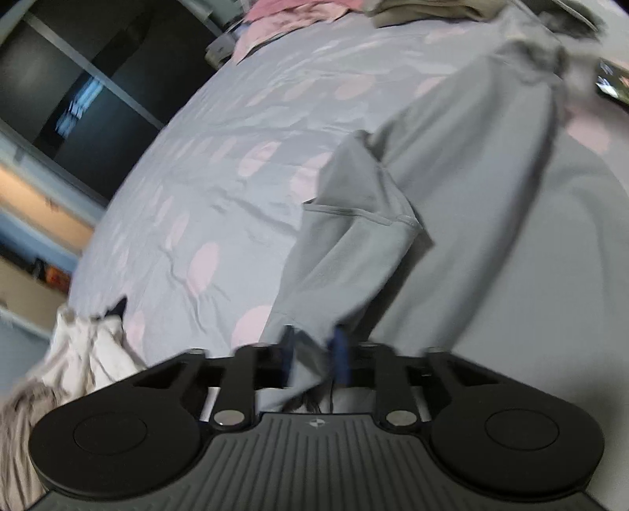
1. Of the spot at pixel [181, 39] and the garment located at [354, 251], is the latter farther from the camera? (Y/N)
N
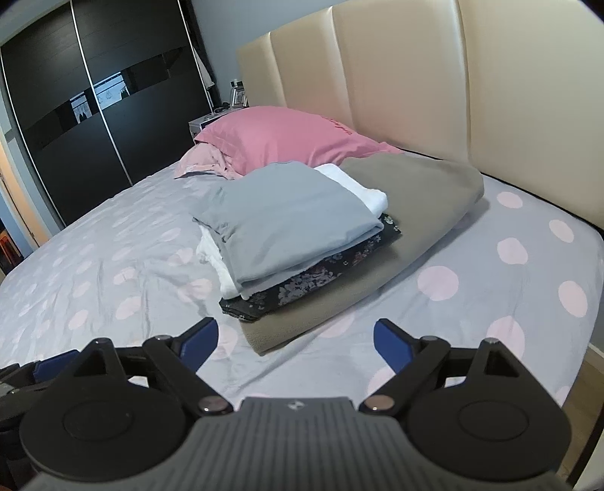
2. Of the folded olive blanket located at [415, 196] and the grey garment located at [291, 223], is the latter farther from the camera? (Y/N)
N
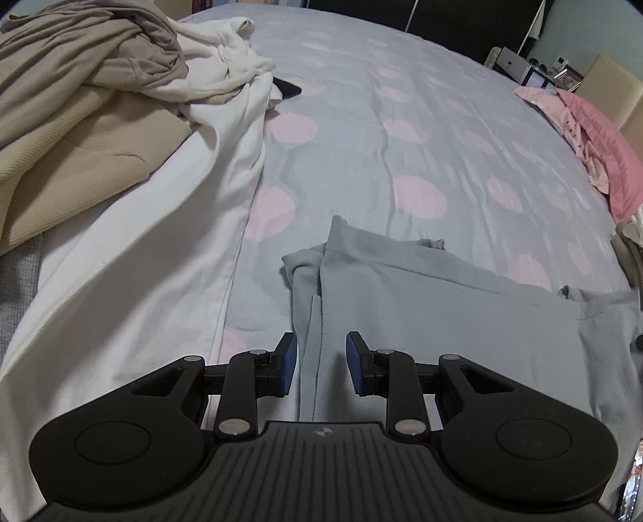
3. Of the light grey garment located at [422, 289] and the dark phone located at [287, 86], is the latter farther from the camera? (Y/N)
Y
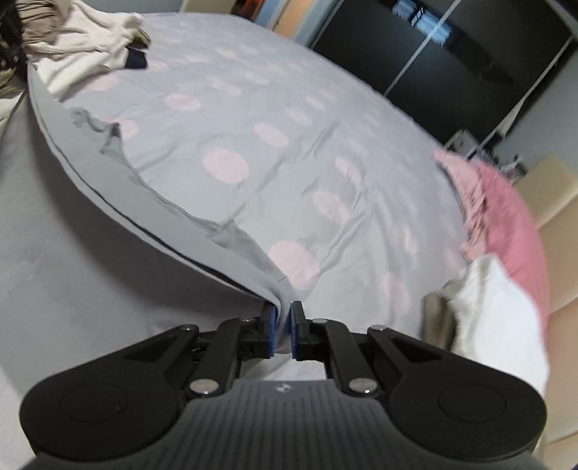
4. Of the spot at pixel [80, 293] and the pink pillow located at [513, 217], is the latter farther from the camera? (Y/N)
Y
